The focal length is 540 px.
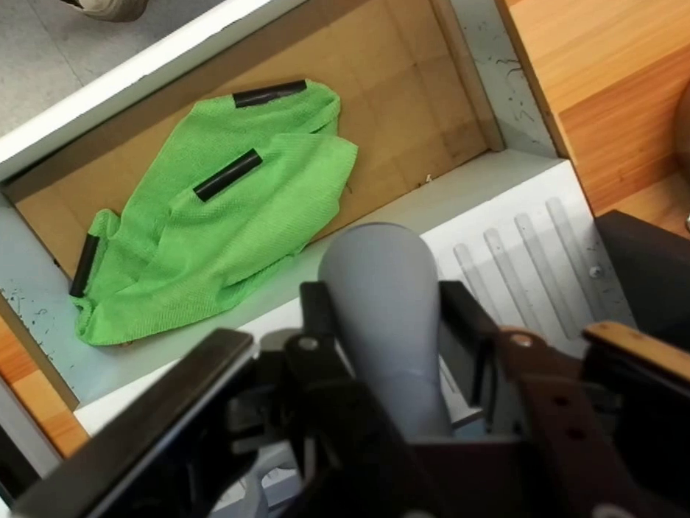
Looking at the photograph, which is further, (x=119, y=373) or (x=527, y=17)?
(x=119, y=373)

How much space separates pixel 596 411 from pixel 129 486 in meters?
0.095

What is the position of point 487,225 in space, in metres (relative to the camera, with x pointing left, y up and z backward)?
(-0.077, 0.018, -0.303)

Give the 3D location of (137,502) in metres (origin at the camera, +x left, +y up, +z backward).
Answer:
(0.031, -0.037, -0.079)

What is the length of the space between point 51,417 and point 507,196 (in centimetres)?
30.6

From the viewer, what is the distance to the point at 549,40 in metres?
0.269

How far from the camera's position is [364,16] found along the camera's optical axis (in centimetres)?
35.1

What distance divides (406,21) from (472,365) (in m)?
0.281

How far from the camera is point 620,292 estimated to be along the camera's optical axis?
31.7cm

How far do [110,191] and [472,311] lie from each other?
307mm

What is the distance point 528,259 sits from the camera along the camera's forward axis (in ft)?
1.012

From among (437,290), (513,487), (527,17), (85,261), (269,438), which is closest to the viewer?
(513,487)

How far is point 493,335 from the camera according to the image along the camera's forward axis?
5.29 inches

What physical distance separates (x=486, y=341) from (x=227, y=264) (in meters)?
0.242

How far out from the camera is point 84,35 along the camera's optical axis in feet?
2.563

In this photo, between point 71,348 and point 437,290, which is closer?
point 437,290

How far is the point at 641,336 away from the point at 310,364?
0.246 feet

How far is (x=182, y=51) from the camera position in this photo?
0.283 meters

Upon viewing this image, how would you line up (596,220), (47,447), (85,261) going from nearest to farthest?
1. (596,220)
2. (47,447)
3. (85,261)

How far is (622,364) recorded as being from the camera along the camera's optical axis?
0.121 metres

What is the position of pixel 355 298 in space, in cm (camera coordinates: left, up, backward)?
(-0.3, -1.1, -15.1)

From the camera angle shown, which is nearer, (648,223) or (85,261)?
(648,223)

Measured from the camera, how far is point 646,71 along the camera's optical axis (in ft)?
0.896
